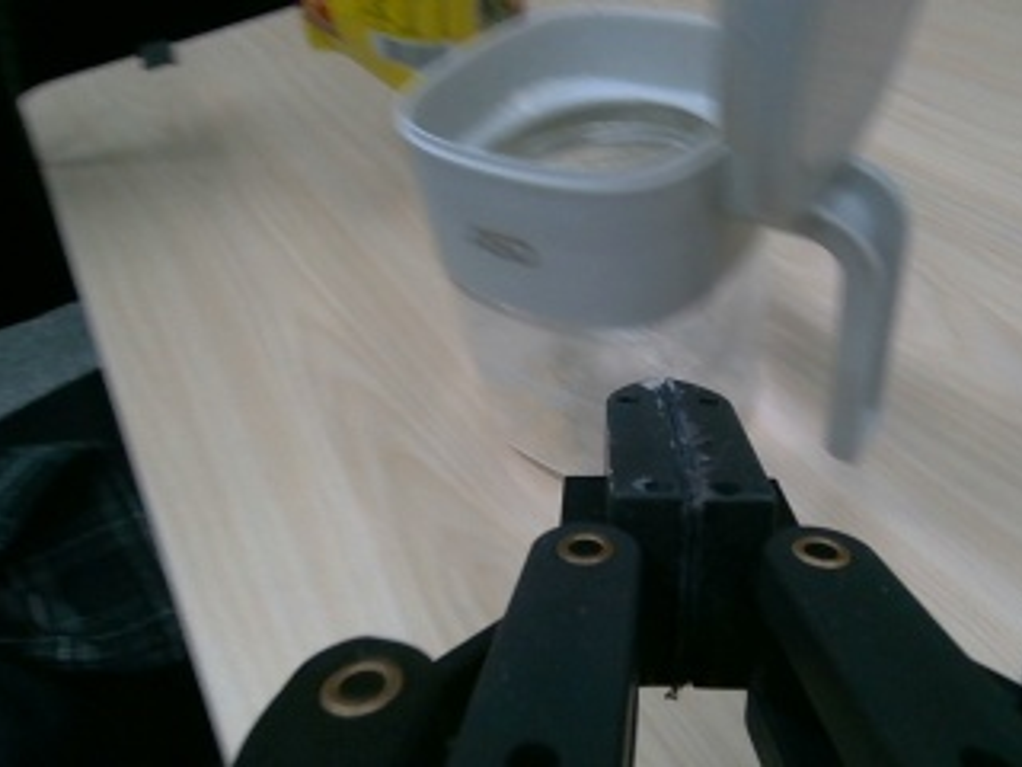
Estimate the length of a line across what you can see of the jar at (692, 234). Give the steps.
Physical span ≈ 10.1 cm
Edge pixels: (435, 247), (904, 224)
Apparent span = √((904 - 435)² + (247 - 224)²) = 470 px
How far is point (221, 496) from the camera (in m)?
0.214
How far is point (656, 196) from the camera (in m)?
0.124
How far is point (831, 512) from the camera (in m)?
0.190
